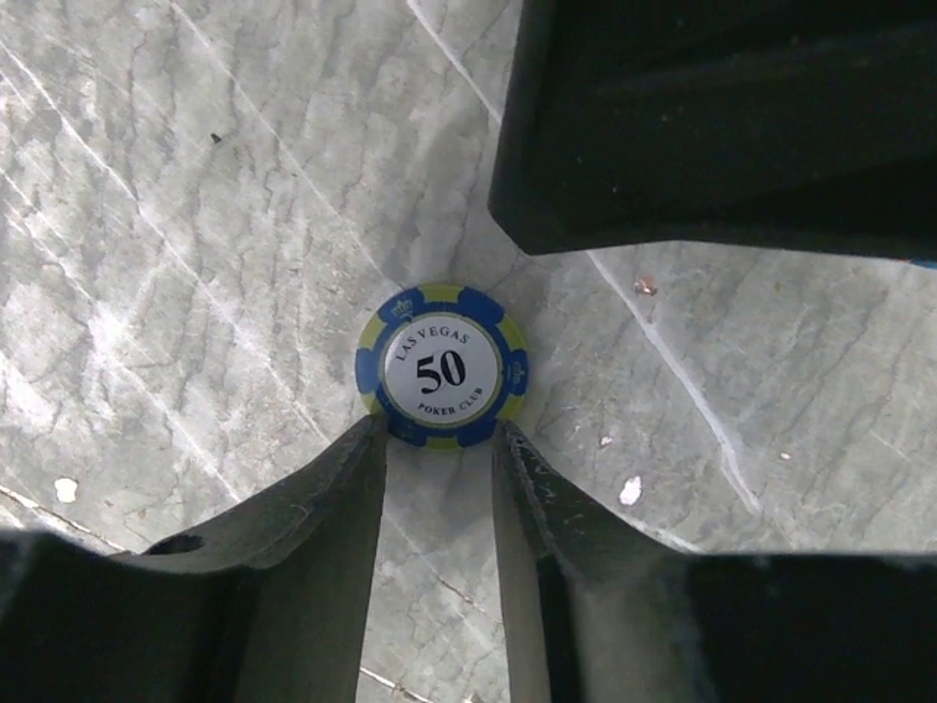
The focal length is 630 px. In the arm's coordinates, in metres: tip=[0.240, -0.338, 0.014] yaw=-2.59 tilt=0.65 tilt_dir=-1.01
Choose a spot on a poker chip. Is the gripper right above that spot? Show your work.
Poker chip: pixel (441, 362)
Where the gripper would land: (438, 429)
Offset right in the image ~ 0.001 m
Offset up in the image ~ 0.016 m
Image right, in the arm's axes = (cos(yaw), sin(yaw)) = (cos(-2.59), sin(-2.59)) = (-0.852, -0.524)
Image up, in the arm's axes = (-sin(yaw), cos(yaw)) = (0.524, -0.852)
Move = offset right * image right + offset up * image up = 0.001 * (-0.852, -0.524) + 0.016 * (0.524, -0.852) = (0.008, -0.014) m
Target = tip + move = (0.240, -0.338) + (0.008, -0.014) = (0.248, -0.352) m
Distance to move = sqrt(0.008**2 + (-0.014)**2) = 0.016 m
Lined up (within 0.02 m)? 0.016 < 0.02, so yes
